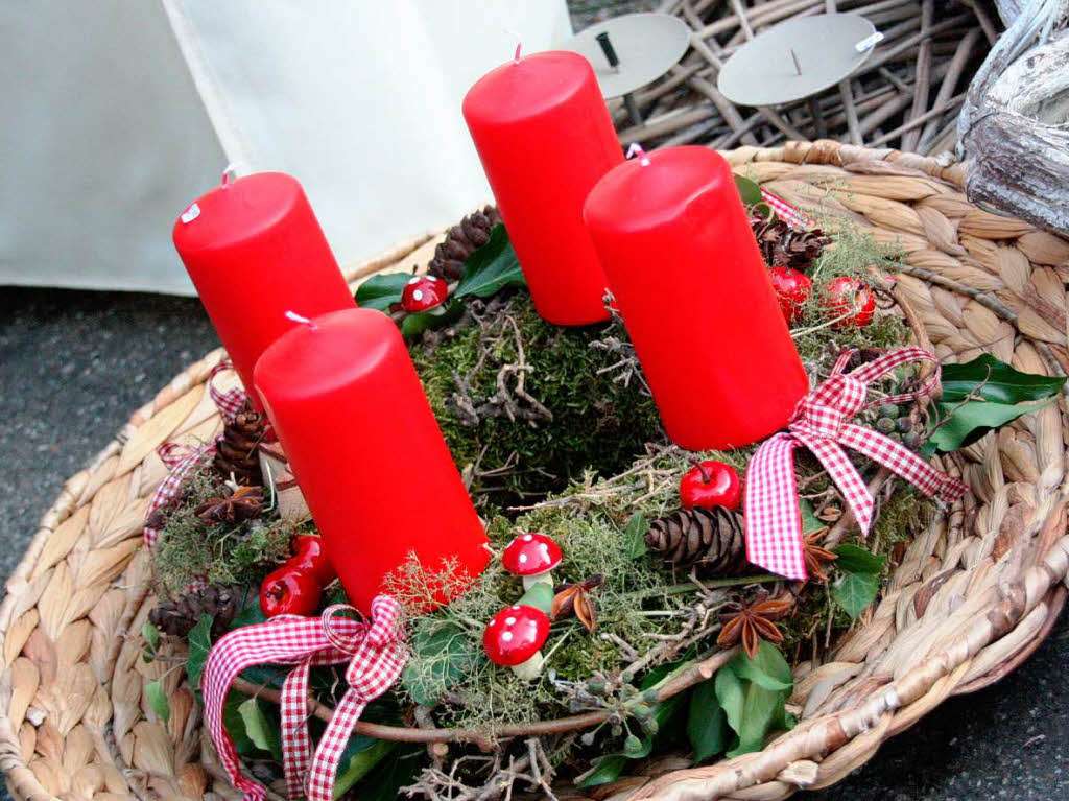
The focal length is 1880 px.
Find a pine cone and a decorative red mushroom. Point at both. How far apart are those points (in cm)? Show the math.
Pine cone: pixel (701, 540), depth ≈ 64.8 cm
Decorative red mushroom: pixel (518, 638), depth ≈ 63.5 cm
Gap in the image plane ≈ 7.1 cm
Depth gap = 64.8 - 63.5 = 1.3 cm
Straight-line distance = √(gap in the image plane² + depth gap²) = √(7.1² + 1.3²) = 7.2 cm
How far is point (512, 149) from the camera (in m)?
0.721
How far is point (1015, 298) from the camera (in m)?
0.776
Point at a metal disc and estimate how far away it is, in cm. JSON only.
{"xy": [811, 52], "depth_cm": 97.7}
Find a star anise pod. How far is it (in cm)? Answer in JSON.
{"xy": [754, 622], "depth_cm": 64.5}
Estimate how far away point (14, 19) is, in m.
1.237
